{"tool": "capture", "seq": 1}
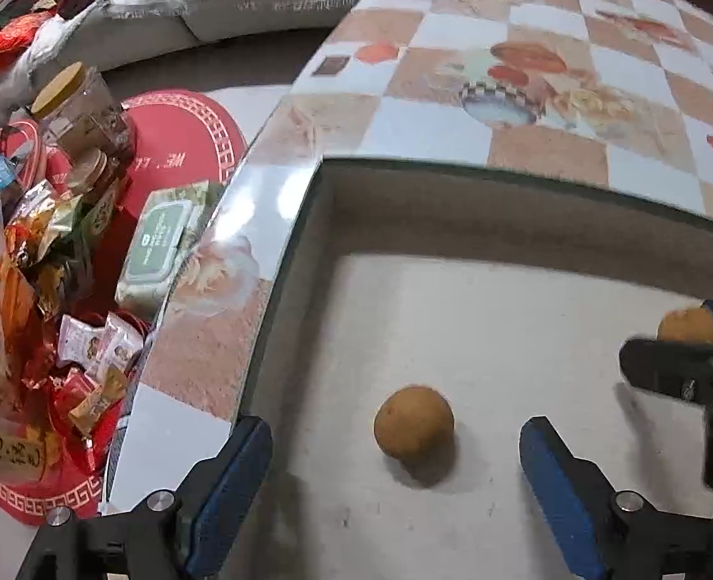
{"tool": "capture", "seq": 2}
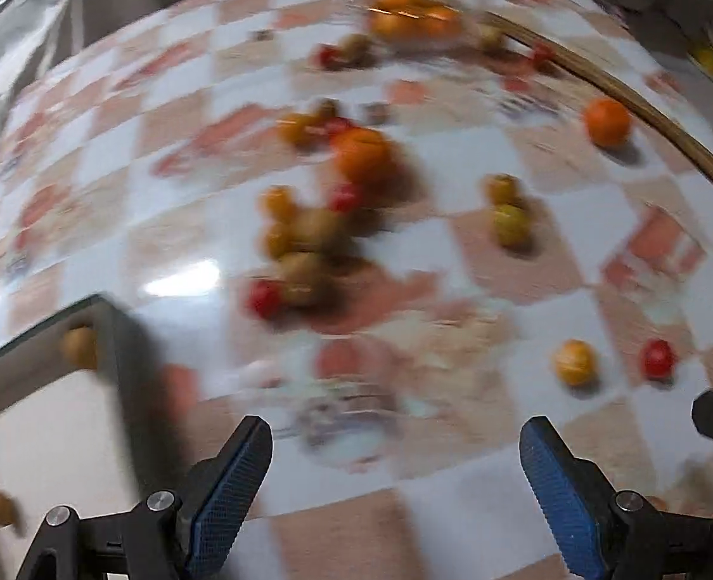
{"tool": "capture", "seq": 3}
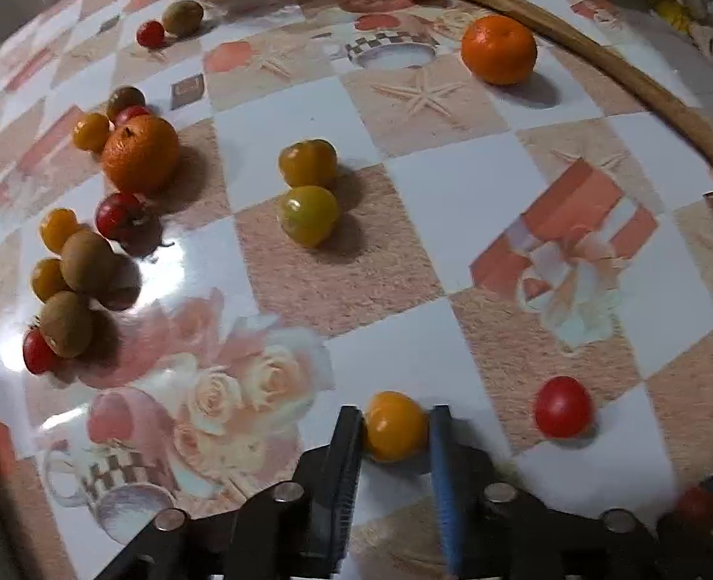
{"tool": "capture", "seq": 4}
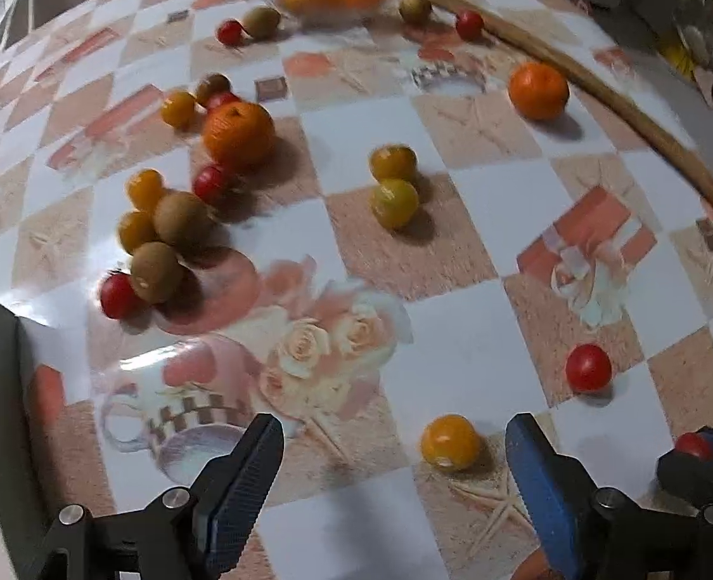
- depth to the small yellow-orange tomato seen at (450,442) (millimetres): 130
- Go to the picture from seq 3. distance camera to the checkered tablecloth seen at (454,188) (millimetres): 154
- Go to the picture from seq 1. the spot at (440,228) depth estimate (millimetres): 165
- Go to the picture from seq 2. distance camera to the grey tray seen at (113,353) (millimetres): 165
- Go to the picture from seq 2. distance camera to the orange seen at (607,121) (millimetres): 208
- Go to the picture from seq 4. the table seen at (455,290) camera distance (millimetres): 168
